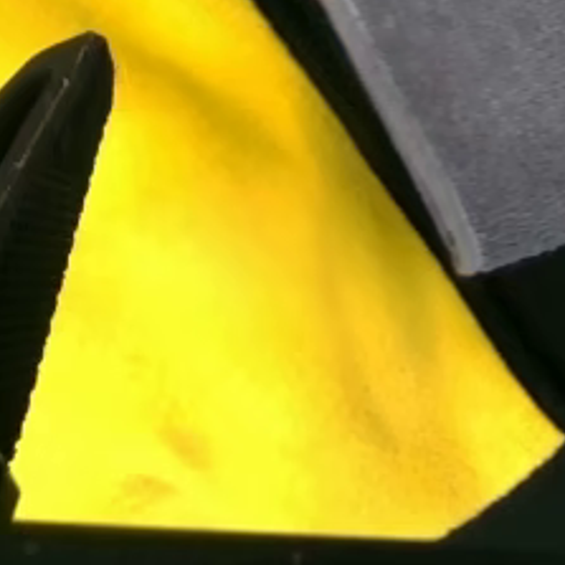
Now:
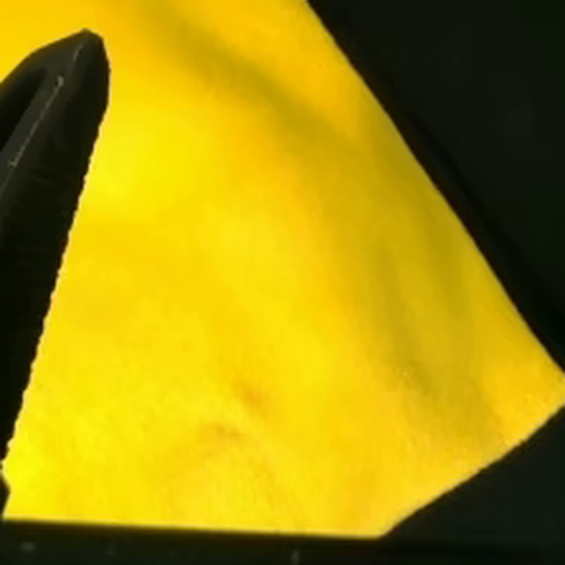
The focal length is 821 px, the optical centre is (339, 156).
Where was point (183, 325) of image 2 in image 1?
[101, 366]
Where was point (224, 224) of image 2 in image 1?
[143, 250]
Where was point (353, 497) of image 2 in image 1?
hidden
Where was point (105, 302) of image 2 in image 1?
hidden
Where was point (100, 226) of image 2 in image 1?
out of view
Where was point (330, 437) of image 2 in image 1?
[275, 493]
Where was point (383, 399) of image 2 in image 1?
[335, 451]
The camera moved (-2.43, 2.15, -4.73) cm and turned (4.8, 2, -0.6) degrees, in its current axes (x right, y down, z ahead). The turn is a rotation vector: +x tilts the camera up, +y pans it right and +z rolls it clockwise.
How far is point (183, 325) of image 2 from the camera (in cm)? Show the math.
In image 1: (101, 366)
Lens distortion: small
Without the rotation = (101, 366) rotated by (-4.8, -2, 0.6) degrees = (60, 441)
Shift in x = 60 − 183 = -123 px
Pixels from centre = 60 − 339 = -279 px
Depth = (focal length × move right − pixels from centre × move ahead) / shift = (821 × (-2.43) − (-279) × (-4.73)) / (-123) = (-1995.03 − 1319.67) / (-123) = -3314.7 / (-123) = 26.9 cm
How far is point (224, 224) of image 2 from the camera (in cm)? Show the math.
In image 1: (143, 250)
Lens distortion: small
Without the rotation = (143, 250) rotated by (-4.8, -2, 0.6) degrees = (108, 319)
Shift in x = 108 − 224 = -116 px
Pixels from centre = 108 − 339 = -231 px
Depth = (focal length × move right − pixels from centre × move ahead) / shift = (821 × (-2.43) − (-231) × (-4.73)) / (-116) = (-1995.03 − 1092.63) / (-116) = -3087.66 / (-116) = 26.6 cm
